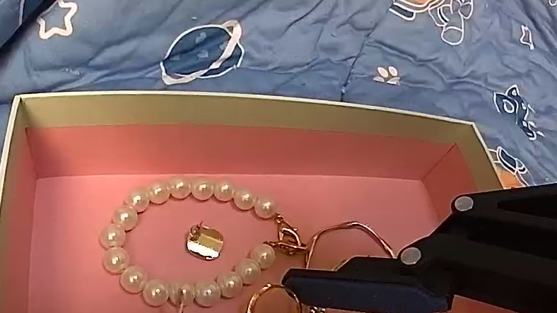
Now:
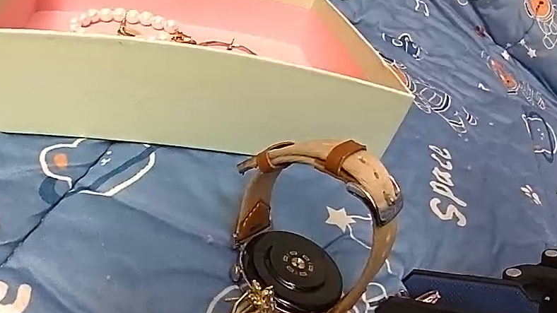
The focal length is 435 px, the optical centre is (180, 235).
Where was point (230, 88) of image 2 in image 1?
out of view
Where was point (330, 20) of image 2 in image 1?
hidden
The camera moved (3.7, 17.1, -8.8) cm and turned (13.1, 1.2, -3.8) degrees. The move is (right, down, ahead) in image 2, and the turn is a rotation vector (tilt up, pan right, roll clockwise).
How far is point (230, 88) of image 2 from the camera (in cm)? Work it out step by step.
Match in image 1: out of view, so can't triangulate
Estimated depth ≈ 16.5 cm
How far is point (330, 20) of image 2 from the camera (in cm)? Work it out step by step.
Match in image 1: hidden, so can't triangulate
Estimated depth ≈ 24.5 cm
